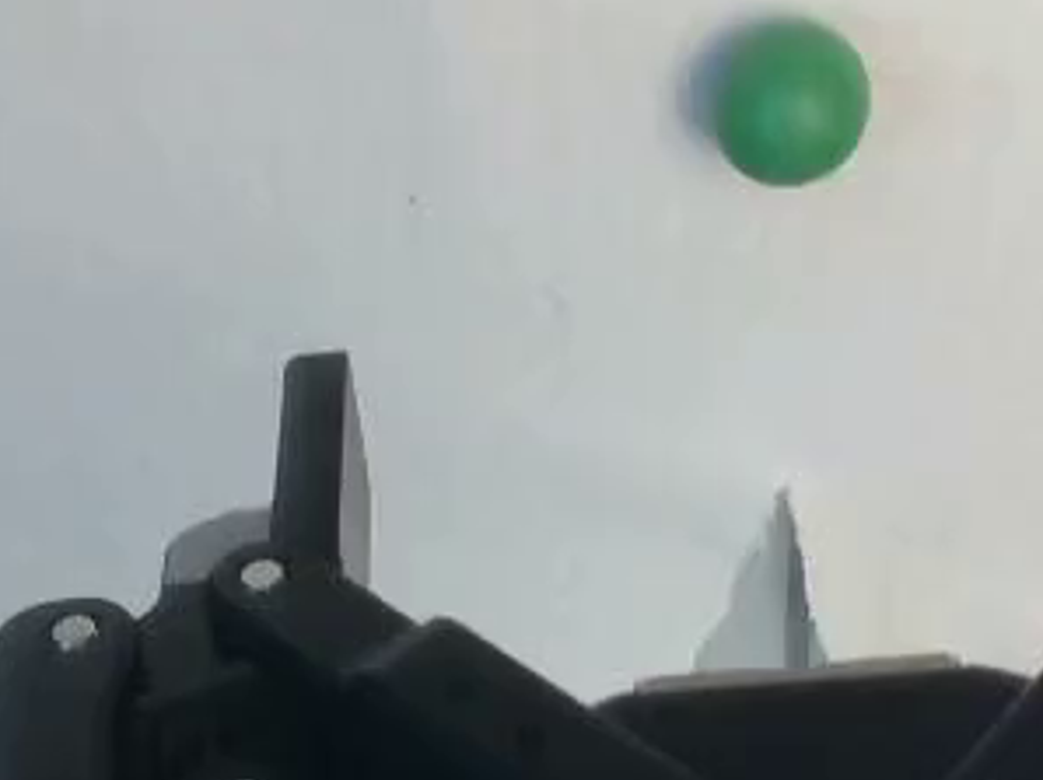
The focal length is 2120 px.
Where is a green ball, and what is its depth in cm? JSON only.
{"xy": [796, 85], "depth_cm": 55.0}
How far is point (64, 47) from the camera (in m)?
0.590
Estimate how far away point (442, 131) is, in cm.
60.5
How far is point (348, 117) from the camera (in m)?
0.602
